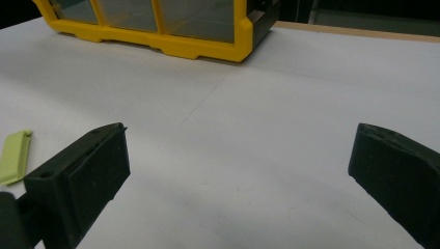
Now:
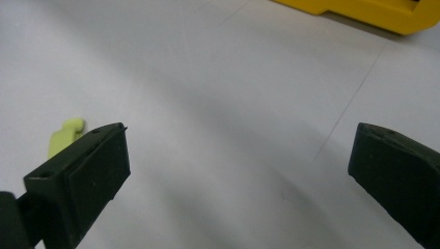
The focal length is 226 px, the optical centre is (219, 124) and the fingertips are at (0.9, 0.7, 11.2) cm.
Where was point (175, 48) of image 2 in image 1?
[101, 86]
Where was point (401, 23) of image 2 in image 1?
[232, 55]
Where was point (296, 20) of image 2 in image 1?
[182, 63]
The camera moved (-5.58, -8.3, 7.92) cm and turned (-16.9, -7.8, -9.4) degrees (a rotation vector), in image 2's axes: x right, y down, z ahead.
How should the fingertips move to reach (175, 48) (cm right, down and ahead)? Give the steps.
Same point in image 1: (101, 86)
Lens distortion: small
Without the rotation = (101, 86) rotated by (16.9, 7.8, 9.4) degrees = (141, -2)
Disparity in y = -2 - 48 = -50 px
Pixels from centre = -2 - 124 = -126 px
Depth = (focal length · move down - pixels from centre · move ahead) / disparity = (226 · (-8.3) - (-126) · 7.92) / (-50) = (-1875.8 - (-997.92)) / (-50) = -877.88 / (-50) = 17.6 cm
Right of the camera = (x - centre x) · depth / focal length = (175 - 219) · 17.6 / 226 = -3.4 cm
Down from the camera = (y - centre y) · depth / focal length = (48 - 124) · 17.6 / 226 = -5.9 cm
Offset = (right, down, depth) - fingertips = (-3.4, -5.9, 17.6) - (0.9, 0.7, 11.2) = (-4.3, -6.6, 6.4) cm
Is that point where the fingertips would close? no
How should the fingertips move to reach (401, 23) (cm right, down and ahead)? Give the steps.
Same point in image 1: (232, 55)
Lens distortion: small
Without the rotation = (232, 55) rotated by (16.9, 7.8, 9.4) degrees = (287, -24)
Disparity in x = 287 - 401 = -114 px
Pixels from centre = 287 - 219 = 68 px
Depth = (focal length · move right - pixels from centre · move ahead) / disparity = (226 · (-5.58) - 68 · 7.92) / (-114) = (-1261.08 - 538.56) / (-114) = -1799.64 / (-114) = 15.8 cm
Right of the camera = (x - centre x) · depth / focal length = (401 - 219) · 15.8 / 226 = 12.7 cm
Down from the camera = (y - centre y) · depth / focal length = (23 - 124) · 15.8 / 226 = -7.1 cm
Offset = (right, down, depth) - fingertips = (12.7, -7.1, 15.8) - (0.9, 0.7, 11.2) = (11.8, -7.8, 4.6) cm
Is that point where the fingertips would close? no
